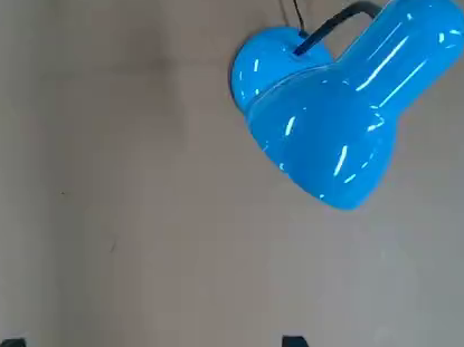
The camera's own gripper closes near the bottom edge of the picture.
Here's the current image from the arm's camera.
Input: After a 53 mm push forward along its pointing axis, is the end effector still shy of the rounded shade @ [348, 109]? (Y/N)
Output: Y.
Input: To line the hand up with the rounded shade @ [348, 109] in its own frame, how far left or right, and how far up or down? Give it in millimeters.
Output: Right by 108 mm, up by 90 mm.
